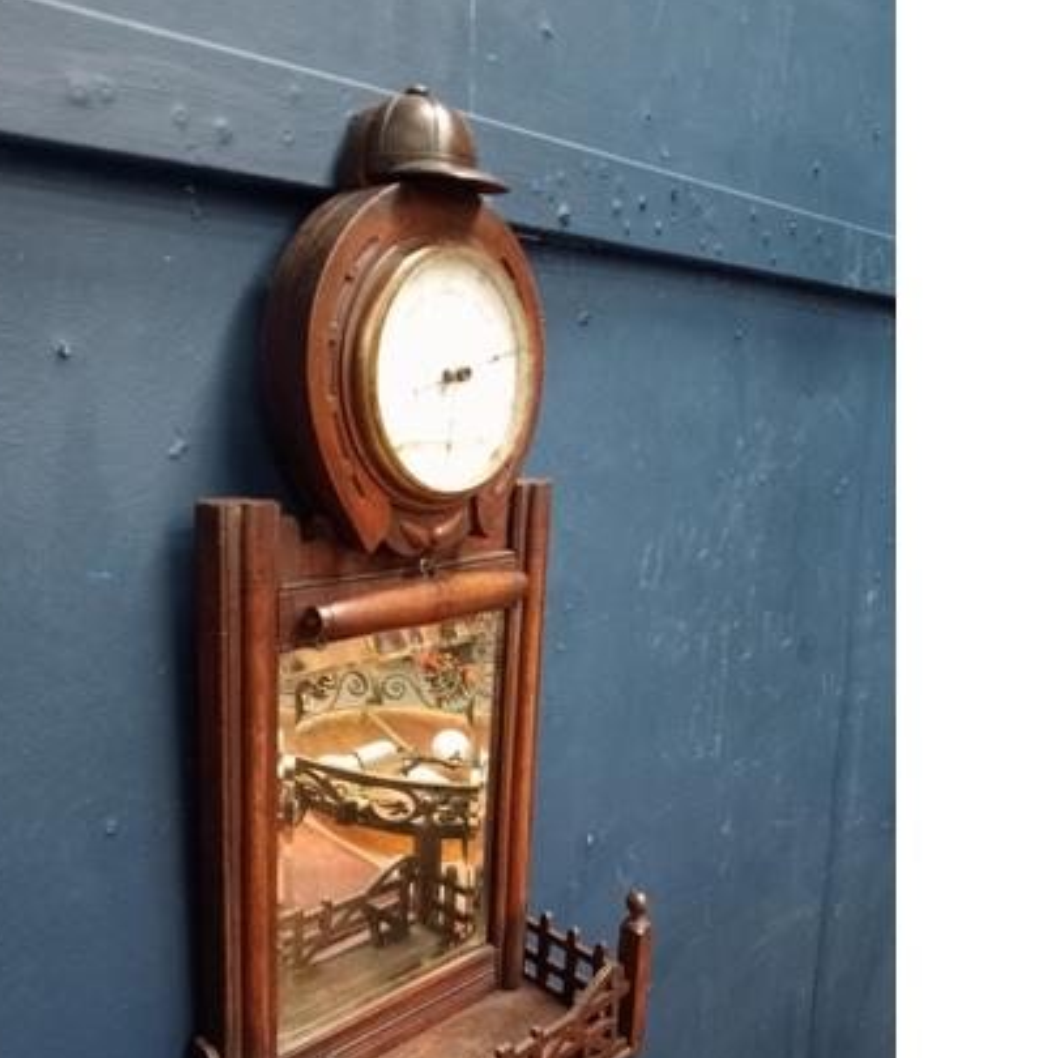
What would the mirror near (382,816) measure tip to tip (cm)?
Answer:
Approx. 24.5 cm
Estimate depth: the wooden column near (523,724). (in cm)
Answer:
Approx. 100.6 cm
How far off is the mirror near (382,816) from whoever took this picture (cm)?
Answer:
Approx. 95.6 cm
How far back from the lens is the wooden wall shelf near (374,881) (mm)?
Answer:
Approx. 964 mm
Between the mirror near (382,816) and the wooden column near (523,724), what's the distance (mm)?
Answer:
Approx. 113 mm
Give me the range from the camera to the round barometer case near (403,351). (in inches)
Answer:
Approx. 34.0 in
